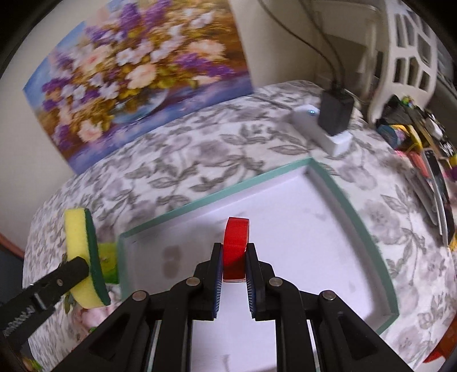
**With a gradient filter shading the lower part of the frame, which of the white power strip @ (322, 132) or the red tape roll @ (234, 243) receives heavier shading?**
the red tape roll

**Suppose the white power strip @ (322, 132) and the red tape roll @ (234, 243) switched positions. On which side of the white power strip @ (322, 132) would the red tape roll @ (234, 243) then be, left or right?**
right

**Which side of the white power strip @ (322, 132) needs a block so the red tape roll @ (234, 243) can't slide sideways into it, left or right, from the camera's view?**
left

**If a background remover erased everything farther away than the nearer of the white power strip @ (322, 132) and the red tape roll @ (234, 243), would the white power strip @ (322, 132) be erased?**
yes

